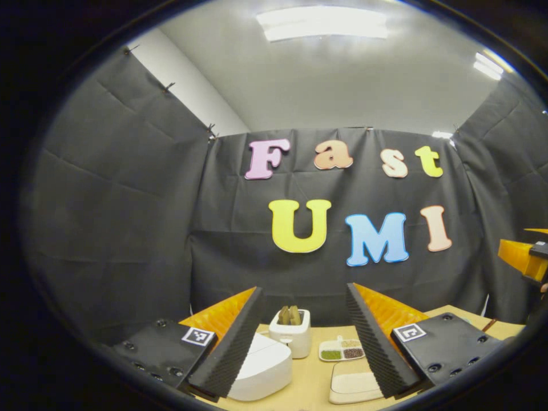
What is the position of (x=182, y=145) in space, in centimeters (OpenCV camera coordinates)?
(-67.3, -48.3, 113.5)

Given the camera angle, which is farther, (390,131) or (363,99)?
(363,99)

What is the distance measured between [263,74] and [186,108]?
1682 mm

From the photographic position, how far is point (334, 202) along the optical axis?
0.98 m

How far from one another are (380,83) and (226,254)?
2.72 metres

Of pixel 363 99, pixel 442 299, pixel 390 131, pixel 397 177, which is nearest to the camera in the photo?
pixel 442 299

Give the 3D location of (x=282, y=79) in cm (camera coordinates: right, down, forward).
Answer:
(1.9, -209.5, 206.5)

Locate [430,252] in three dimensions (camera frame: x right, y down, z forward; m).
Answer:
(0.801, 0.284, 0.661)

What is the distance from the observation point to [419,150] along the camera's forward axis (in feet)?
2.92

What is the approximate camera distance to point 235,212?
1128 mm

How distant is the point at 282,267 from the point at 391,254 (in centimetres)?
59.3

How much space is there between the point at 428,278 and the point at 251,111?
3.53 meters

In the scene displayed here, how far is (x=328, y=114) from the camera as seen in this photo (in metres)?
2.57

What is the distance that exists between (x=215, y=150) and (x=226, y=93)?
197.5cm

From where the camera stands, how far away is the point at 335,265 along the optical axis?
855 millimetres

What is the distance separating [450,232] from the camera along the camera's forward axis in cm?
63.5

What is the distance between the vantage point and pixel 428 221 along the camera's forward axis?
72.6 cm

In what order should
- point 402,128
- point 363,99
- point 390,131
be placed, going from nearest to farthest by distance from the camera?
point 390,131 < point 363,99 < point 402,128

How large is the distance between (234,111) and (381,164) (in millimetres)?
2997

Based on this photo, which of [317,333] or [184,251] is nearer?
[317,333]

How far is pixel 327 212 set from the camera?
973 millimetres

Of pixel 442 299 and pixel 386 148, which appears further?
pixel 386 148

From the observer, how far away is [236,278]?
0.96 metres
